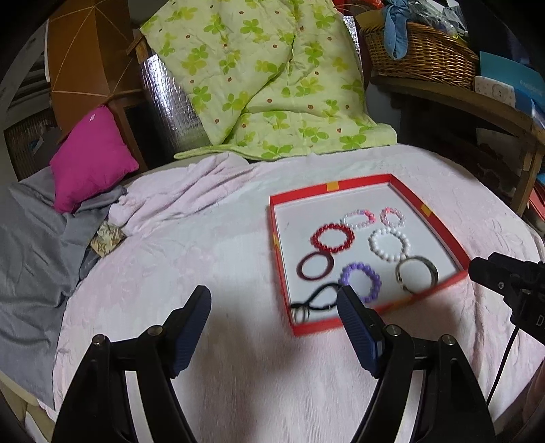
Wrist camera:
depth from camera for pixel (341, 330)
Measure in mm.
around 209 mm
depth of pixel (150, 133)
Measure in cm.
around 79.8 cm
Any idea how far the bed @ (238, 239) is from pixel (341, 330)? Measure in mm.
around 230 mm
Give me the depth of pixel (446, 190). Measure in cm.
around 35.1 cm
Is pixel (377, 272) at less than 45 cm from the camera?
yes
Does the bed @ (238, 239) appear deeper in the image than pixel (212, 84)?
no
